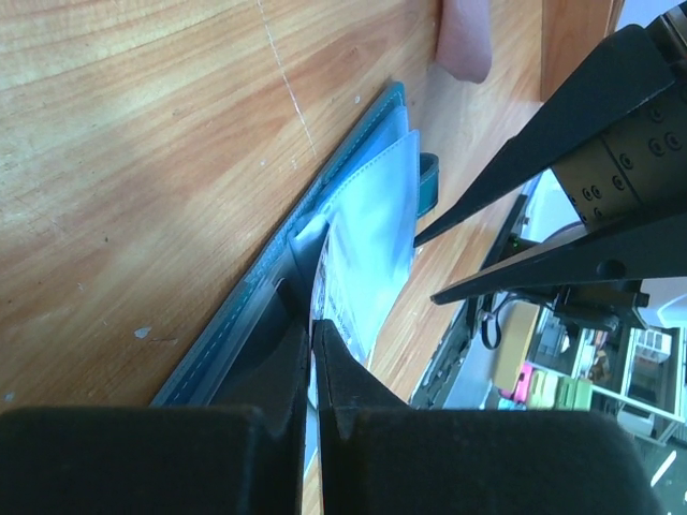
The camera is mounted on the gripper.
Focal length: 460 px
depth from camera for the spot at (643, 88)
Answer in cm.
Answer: About 13.2 centimetres.
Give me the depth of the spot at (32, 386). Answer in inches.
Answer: It's roughly 3.2 inches from the lens.
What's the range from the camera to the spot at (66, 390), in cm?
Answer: Maybe 8.7 centimetres.
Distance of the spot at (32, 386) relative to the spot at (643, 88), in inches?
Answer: It's about 6.5 inches.
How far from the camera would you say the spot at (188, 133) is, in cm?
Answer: Looks like 9.8 centimetres.
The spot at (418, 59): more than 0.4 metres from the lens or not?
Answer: no
